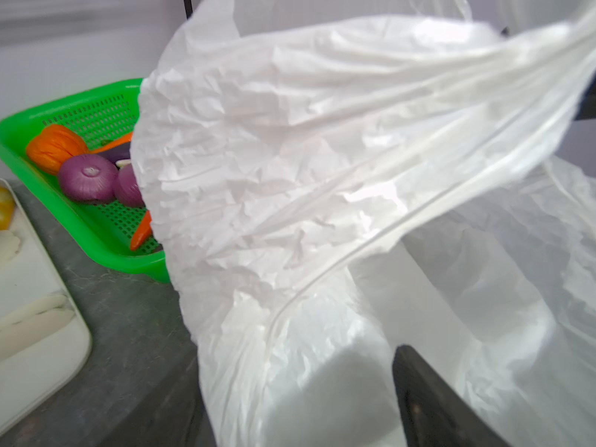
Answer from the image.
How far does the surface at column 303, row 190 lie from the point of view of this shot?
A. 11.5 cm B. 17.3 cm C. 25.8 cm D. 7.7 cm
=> D
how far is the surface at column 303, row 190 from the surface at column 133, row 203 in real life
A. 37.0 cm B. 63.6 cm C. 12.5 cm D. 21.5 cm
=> A
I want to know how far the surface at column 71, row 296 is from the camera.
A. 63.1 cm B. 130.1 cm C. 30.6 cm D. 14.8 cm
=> C
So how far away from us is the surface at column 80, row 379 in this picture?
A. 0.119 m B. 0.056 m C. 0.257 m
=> C
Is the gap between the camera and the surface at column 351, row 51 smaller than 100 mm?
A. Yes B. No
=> A
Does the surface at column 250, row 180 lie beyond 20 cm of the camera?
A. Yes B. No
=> B
